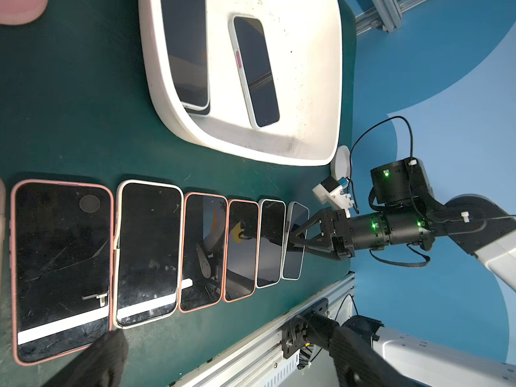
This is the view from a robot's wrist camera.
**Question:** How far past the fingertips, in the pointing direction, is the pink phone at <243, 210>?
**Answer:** about 24.6 centimetres

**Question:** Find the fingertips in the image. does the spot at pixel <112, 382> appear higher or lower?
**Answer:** lower

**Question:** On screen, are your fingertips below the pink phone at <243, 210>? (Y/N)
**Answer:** Y

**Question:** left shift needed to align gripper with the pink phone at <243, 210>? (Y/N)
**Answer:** N

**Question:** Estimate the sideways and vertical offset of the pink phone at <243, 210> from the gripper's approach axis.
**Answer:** right 2.2 centimetres / down 7.6 centimetres

